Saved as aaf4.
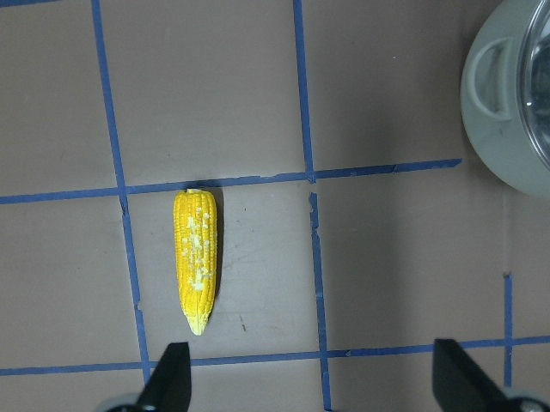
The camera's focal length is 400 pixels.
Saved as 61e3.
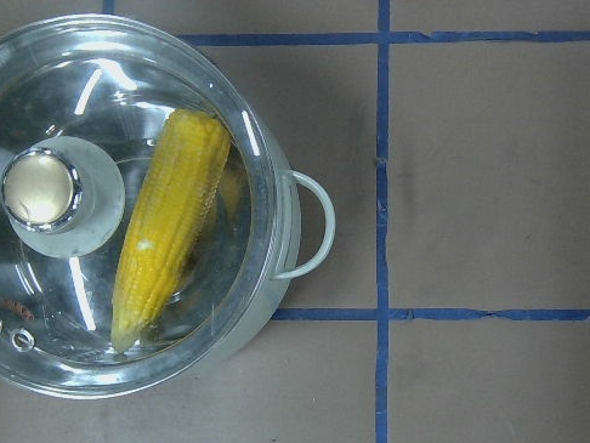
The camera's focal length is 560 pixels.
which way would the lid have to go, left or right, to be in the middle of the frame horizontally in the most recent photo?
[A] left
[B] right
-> B
